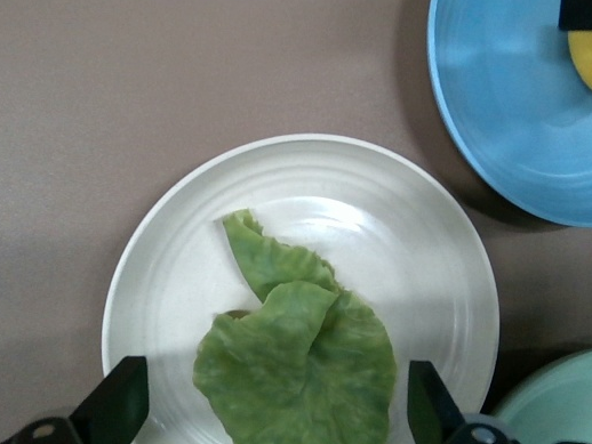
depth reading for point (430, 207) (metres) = 0.23
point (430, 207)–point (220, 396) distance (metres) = 0.14
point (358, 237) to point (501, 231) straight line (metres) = 0.09
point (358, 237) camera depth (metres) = 0.24
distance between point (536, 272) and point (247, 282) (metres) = 0.17
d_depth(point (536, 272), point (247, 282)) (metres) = 0.04
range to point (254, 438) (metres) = 0.23
